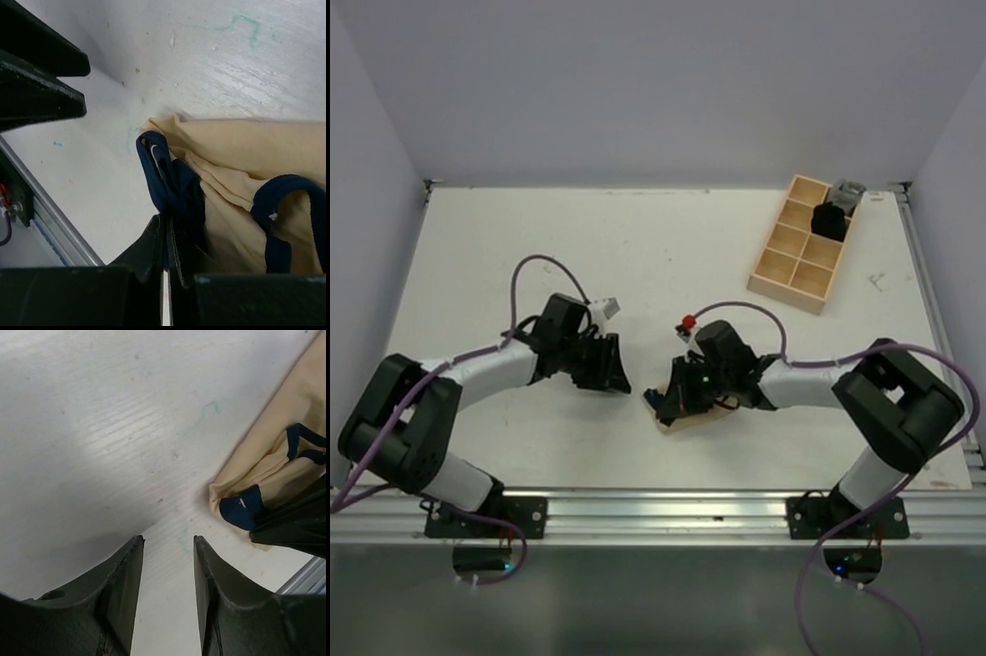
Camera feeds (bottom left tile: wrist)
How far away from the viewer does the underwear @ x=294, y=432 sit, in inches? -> Depth: 7.2 in.
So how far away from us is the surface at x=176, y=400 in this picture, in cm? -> I'd say 14.8 cm.
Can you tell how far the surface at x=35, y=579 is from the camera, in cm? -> Close to 14.2 cm.
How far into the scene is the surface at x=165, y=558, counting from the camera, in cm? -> I'd say 18.4 cm.
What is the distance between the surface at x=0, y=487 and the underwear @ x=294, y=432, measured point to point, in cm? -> Close to 18.3 cm.
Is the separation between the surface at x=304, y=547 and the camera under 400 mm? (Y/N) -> Y
